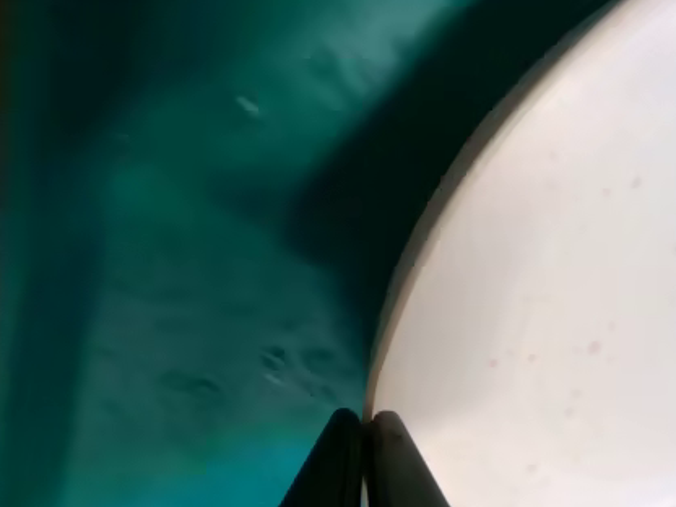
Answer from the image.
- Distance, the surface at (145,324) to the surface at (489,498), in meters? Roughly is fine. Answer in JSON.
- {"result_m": 0.09}
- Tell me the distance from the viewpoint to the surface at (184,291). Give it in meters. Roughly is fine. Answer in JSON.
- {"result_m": 0.12}
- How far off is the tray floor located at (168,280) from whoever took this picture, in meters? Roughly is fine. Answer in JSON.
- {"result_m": 0.11}
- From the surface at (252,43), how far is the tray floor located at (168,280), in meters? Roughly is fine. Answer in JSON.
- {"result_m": 0.05}
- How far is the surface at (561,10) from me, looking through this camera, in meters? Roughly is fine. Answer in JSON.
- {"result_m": 0.10}
